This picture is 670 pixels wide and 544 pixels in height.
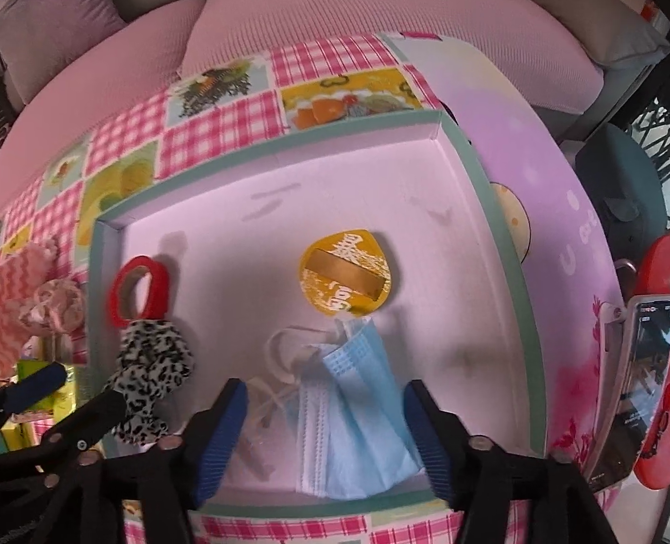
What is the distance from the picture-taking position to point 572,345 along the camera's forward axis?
15.9 centimetres

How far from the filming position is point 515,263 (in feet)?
0.488

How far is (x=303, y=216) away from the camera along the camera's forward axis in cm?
19.8

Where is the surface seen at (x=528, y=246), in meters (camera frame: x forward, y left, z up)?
(0.178, -0.136, 0.021)

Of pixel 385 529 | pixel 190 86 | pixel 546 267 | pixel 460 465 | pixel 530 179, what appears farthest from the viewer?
pixel 190 86

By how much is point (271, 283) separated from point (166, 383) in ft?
0.316

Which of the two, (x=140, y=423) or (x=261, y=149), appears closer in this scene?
(x=140, y=423)

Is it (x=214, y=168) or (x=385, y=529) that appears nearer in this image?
(x=385, y=529)

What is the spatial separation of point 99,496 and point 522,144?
32.7cm

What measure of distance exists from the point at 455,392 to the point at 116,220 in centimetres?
29.4

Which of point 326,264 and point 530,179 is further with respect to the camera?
point 530,179

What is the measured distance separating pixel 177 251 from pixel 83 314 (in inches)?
4.20

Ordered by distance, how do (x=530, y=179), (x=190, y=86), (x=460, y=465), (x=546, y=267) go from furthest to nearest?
(x=190, y=86) > (x=530, y=179) > (x=546, y=267) > (x=460, y=465)

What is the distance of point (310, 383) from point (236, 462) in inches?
3.32

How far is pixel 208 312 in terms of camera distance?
18.8 centimetres

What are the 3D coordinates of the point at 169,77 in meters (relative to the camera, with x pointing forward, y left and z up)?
(0.339, 0.248, 0.313)

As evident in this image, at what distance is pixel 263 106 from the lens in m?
0.241

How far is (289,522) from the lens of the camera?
147 mm

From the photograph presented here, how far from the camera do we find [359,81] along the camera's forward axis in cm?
23.7

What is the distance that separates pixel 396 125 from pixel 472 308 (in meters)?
0.134

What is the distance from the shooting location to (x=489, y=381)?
15.6cm

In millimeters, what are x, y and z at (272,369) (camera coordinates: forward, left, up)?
(173, 38, -60)

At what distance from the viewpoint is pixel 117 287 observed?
0.187 meters
